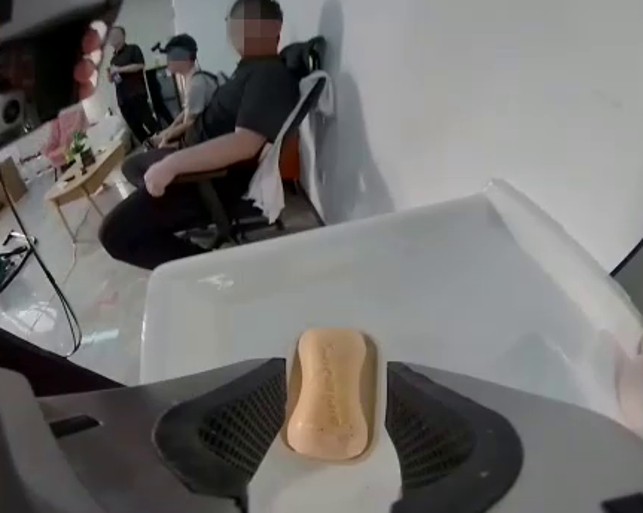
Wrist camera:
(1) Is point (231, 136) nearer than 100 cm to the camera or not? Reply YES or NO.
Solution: YES
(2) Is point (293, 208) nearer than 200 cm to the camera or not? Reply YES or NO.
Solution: YES
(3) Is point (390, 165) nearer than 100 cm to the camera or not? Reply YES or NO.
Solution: YES
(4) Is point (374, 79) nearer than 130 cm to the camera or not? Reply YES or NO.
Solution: YES
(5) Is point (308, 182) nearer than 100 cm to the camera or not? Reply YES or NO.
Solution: NO
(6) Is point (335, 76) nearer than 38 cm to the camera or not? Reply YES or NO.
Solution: NO
